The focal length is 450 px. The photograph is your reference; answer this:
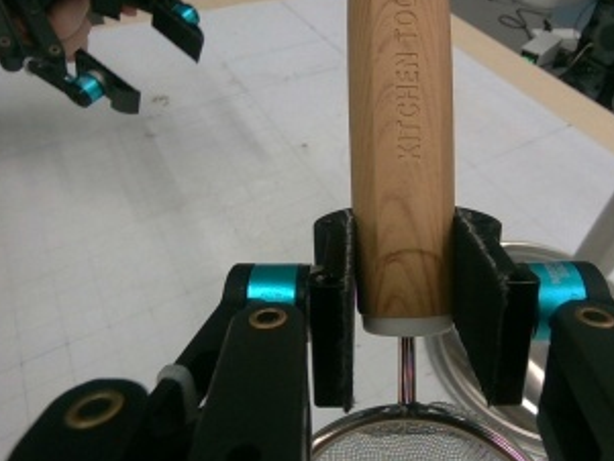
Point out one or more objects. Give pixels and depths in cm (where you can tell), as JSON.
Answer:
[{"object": "wire mesh bowl", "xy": [415, 449]}, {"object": "wooden handle", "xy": [400, 139], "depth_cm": 8.5}]

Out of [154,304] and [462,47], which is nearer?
[154,304]

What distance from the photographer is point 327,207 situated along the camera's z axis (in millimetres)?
345

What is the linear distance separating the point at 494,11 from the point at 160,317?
2.303 metres

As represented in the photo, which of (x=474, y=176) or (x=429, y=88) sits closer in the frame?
(x=429, y=88)

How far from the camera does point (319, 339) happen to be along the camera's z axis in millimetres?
67

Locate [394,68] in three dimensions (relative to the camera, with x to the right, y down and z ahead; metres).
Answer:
(0.017, -0.032, 0.086)

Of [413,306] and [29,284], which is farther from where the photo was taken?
[29,284]

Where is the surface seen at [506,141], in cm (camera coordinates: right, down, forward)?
(18.5, -8.2, 39.2)

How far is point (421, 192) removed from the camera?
8.3 cm

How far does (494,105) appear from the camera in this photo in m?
0.432

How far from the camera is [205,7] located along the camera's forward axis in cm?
61.4

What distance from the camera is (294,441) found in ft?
0.139

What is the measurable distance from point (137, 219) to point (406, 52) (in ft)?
0.974

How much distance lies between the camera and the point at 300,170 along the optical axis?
0.375 metres

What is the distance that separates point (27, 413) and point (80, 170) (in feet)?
0.654

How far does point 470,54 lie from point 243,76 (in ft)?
0.884

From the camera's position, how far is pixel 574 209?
0.334m
